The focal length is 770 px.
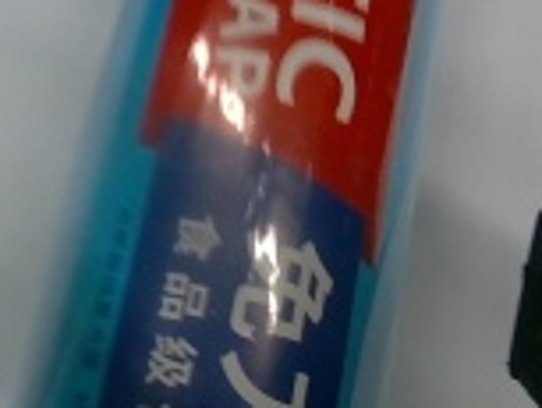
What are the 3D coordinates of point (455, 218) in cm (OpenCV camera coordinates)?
(3.9, 0.3, 17.6)

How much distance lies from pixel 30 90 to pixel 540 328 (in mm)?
122

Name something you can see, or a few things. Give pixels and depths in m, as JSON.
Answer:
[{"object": "roll", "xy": [260, 235], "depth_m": 0.109}]

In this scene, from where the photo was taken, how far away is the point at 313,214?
111 mm

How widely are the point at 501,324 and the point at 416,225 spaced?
27 millimetres

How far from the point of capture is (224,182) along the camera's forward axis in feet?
0.363

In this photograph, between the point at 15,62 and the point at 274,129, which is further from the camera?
the point at 15,62

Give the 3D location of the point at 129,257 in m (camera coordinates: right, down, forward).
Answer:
(-0.020, 0.008, 0.108)

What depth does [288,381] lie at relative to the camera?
10.4 centimetres

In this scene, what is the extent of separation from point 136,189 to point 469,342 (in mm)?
88

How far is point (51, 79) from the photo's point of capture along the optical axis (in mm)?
173

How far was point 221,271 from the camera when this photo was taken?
0.349 feet

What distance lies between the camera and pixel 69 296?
0.111m

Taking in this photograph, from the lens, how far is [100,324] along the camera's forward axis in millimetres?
105

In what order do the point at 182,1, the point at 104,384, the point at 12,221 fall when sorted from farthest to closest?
the point at 12,221, the point at 182,1, the point at 104,384

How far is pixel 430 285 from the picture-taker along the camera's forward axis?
0.170 m

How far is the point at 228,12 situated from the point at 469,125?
8.2 cm

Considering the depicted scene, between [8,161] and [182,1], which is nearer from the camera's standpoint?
[182,1]
